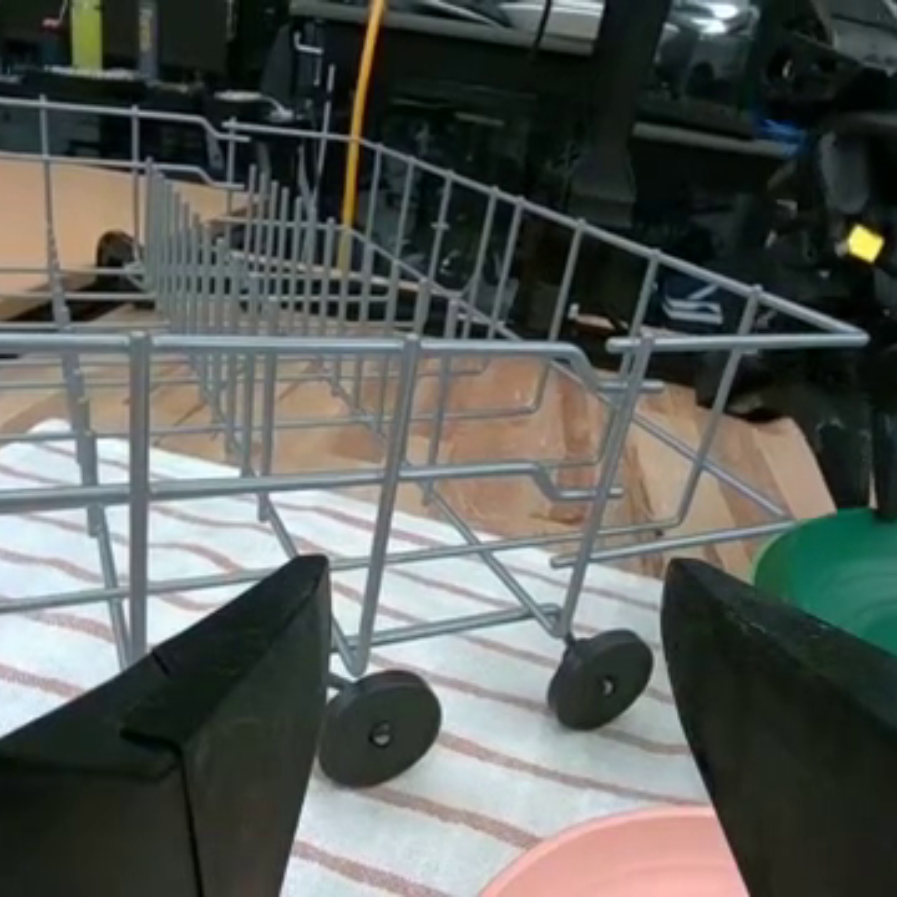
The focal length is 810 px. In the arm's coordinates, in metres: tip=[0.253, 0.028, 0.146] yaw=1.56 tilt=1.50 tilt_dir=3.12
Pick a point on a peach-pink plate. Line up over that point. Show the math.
Peach-pink plate: at (656, 850)
Spot straight below the gripper: below the image
Error right in the image ≈ 0.073 m
Error up in the image ≈ 0.061 m
Image right, in the arm's axes = (cos(yaw), sin(yaw)) = (cos(1.56), sin(1.56)) = (0.011, 1.000)
Image up, in the arm's axes = (-sin(yaw), cos(yaw)) = (-1.000, 0.011)
Move = error right · image right + error up · image up = 0.073 · (0.011, 1.000) + 0.061 · (-1.000, 0.011) = (-0.060, 0.074) m
Goal = tip + move = (0.253, 0.028) + (-0.060, 0.074) = (0.193, 0.102) m
Distance to move = √((-0.060)² + 0.074²) = 0.095 m
Lined up before the move (within 0.02 m)? 0.095 ≥ 0.02, so no
